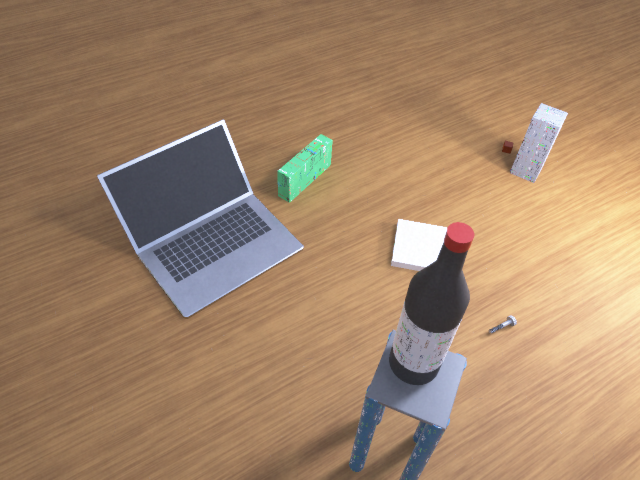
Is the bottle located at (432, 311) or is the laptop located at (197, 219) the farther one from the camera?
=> the laptop
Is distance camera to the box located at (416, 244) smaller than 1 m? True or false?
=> false
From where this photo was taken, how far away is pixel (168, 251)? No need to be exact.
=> approximately 1.4 m
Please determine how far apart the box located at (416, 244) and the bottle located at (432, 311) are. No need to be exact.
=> approximately 0.7 m
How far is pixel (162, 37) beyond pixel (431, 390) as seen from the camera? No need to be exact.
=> approximately 1.1 m
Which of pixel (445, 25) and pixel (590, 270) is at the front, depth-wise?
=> pixel (590, 270)
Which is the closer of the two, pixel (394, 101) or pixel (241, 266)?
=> pixel (241, 266)
